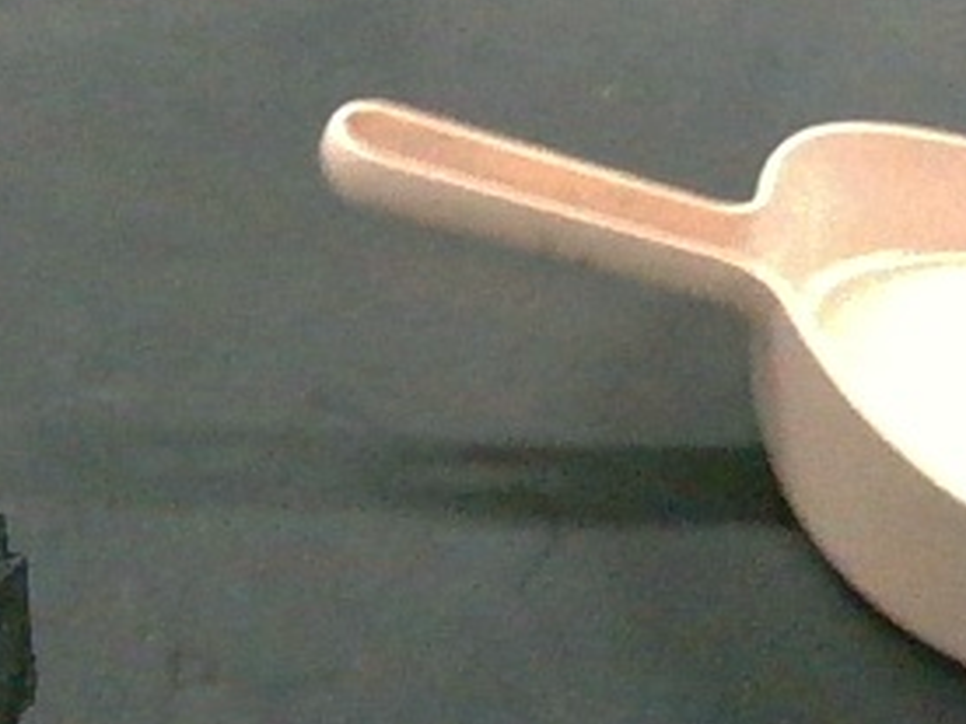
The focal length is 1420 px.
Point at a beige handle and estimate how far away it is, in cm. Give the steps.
Pixel: (414, 166)
Endpoints: (323, 138), (752, 266)
Size in pixels = √((752 - 323)² + (266 - 138)²) = 448 px
Actual size ≈ 12.1 cm
Depth = focal length × actual size / size in pixels = 1420 × 12.1 / 448 = 38.4 cm
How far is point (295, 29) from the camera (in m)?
0.69
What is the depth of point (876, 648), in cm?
36.9
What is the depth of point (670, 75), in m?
0.67
